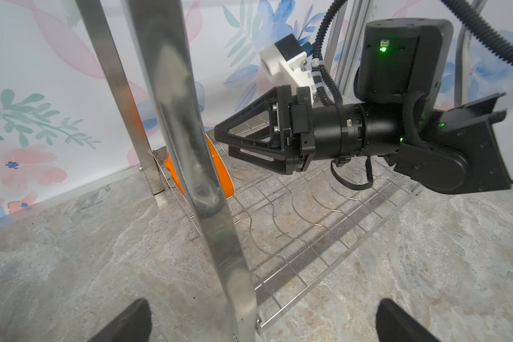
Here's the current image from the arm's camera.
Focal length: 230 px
How far is it from the fingertips to the dish rack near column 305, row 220? Give it in cm.
29.1 cm
